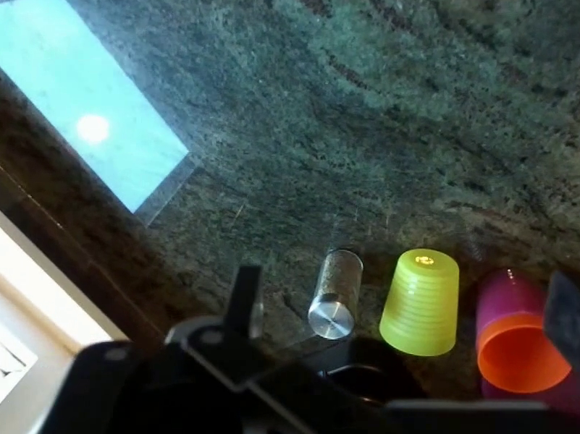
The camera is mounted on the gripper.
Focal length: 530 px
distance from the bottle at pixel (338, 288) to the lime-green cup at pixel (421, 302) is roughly 7.9 cm
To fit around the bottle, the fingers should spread 4.1 cm.
